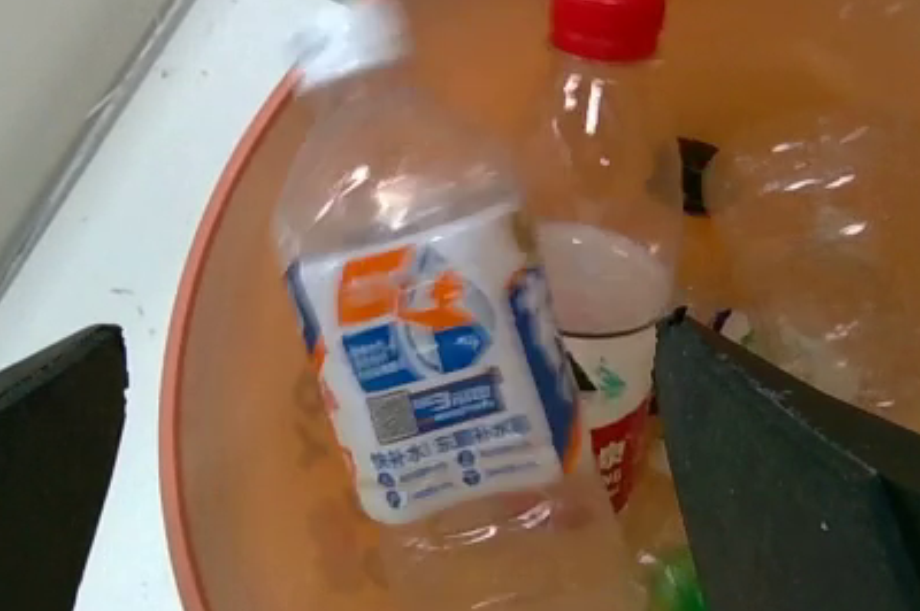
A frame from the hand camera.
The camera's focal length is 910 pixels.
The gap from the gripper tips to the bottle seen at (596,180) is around 4.8 inches.
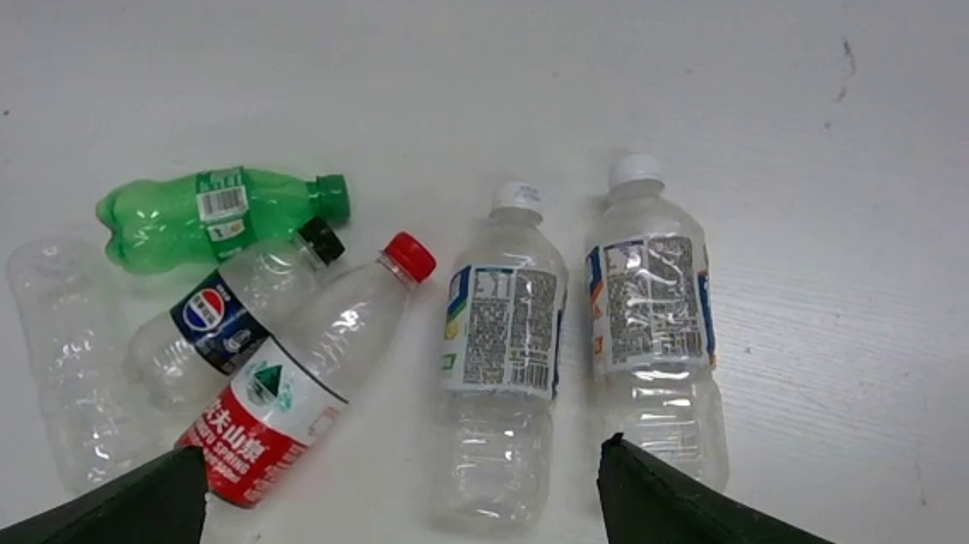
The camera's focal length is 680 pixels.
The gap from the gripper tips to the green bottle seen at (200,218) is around 12.7 inches.
